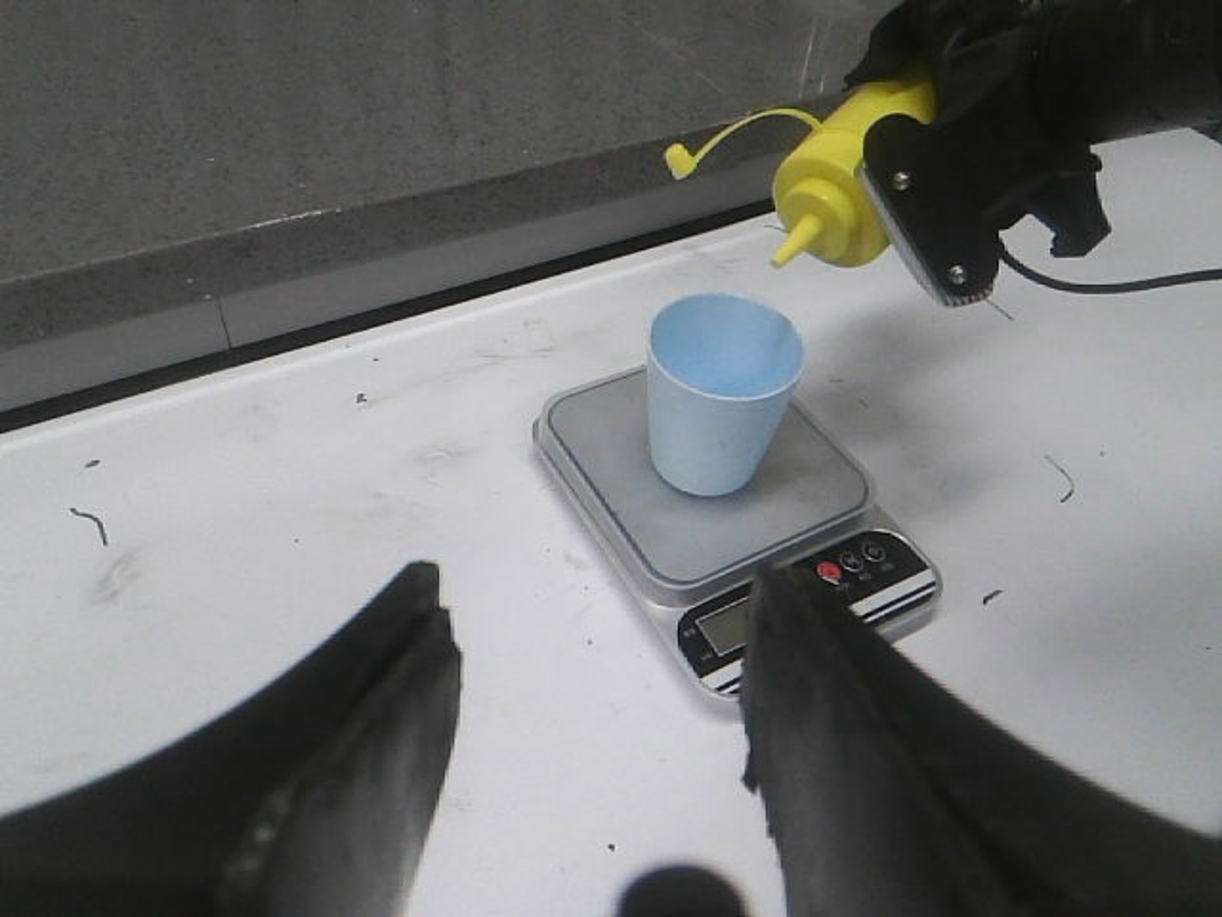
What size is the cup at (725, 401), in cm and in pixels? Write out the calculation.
True size ~ 9.9 cm
Edges: (725, 295), (725, 493)
Apparent size = 493 - 295 = 198 px
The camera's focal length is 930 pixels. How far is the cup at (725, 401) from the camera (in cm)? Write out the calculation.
Distance from the camera = focal length * true size / apparent size = 930 * 9.9 / 198 = 46.5 cm
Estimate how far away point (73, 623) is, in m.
0.446
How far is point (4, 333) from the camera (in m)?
0.495
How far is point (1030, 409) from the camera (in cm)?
58.4
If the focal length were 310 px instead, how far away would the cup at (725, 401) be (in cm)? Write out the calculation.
Distance from the camera = focal length * true size / apparent size = 310 * 9.9 / 198 = 15.5 cm
